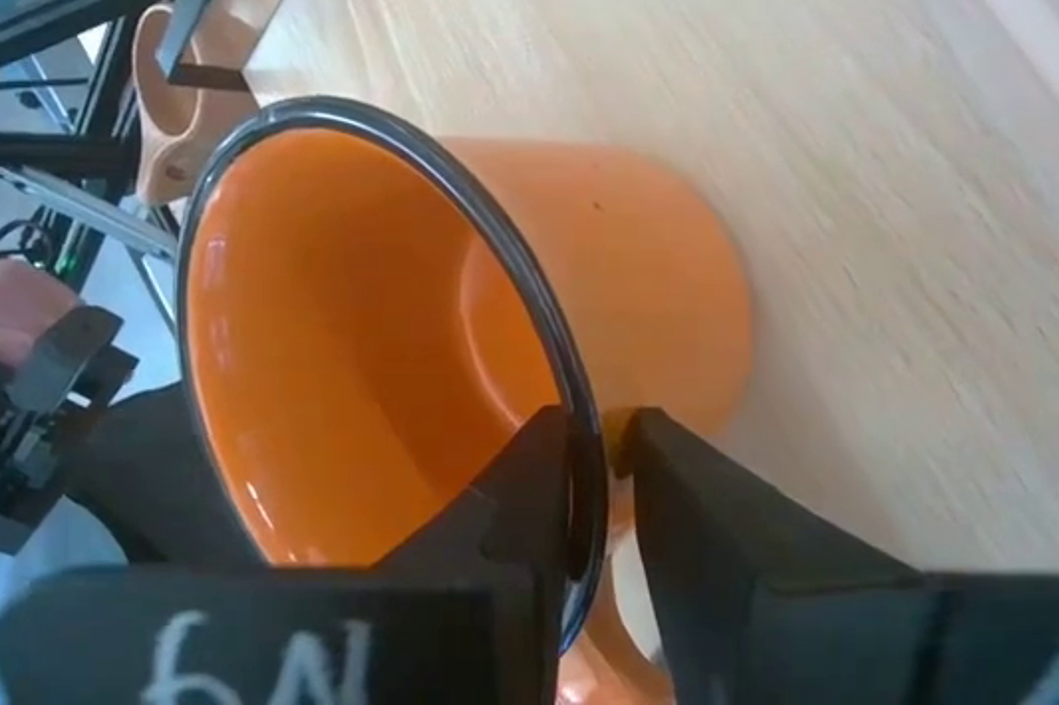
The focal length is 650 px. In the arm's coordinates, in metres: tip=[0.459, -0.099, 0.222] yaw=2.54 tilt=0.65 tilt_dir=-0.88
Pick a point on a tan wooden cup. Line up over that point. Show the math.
Tan wooden cup: pixel (181, 80)
Where the gripper would land: (736, 382)
Error right in the image ≈ -0.212 m
Error up in the image ≈ 0.093 m
Image right, in the arm's axes = (cos(yaw), sin(yaw)) = (cos(2.54), sin(2.54)) = (-0.824, 0.566)
Image up, in the arm's axes = (-sin(yaw), cos(yaw)) = (-0.566, -0.824)
Move = error right × image right + error up × image up = -0.212 × (-0.824, 0.566) + 0.093 × (-0.566, -0.824) = (0.122, -0.197) m
Target = tip + move = (0.459, -0.099) + (0.122, -0.197) = (0.581, -0.296) m
Distance to move = √(0.122² + (-0.197)²) = 0.232 m
Lined up already (within 0.02 m)? 0.232 ≥ 0.02, so no
